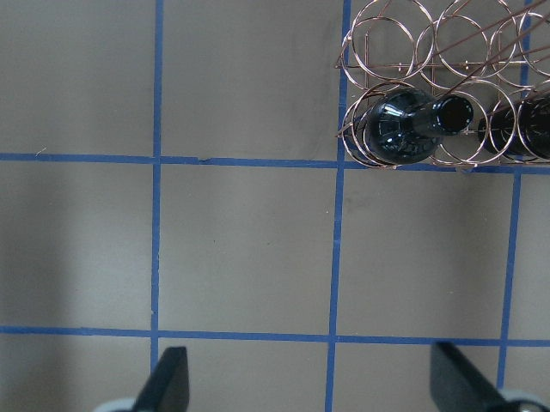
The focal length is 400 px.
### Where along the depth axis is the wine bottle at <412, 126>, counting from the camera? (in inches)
Estimated at 13.2 inches.

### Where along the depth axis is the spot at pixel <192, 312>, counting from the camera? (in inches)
Estimated at 21.4 inches.

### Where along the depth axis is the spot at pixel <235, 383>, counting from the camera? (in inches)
Estimated at 21.8 inches.

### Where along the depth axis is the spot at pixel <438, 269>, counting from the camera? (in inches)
Estimated at 21.3 inches.

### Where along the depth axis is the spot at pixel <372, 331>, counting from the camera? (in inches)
Estimated at 21.5 inches.

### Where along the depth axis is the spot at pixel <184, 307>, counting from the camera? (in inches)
Estimated at 21.4 inches.

